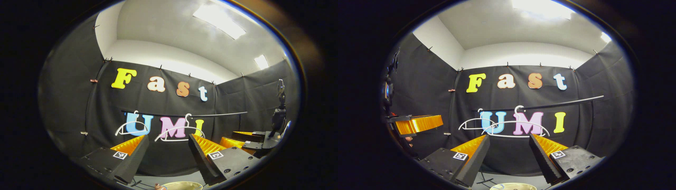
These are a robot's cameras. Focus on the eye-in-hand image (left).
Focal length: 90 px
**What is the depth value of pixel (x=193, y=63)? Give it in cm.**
approx. 175.9 cm

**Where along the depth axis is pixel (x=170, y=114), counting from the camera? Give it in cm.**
approx. 100.3 cm

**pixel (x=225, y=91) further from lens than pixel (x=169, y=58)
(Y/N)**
N

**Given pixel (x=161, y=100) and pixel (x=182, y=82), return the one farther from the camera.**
pixel (x=182, y=82)

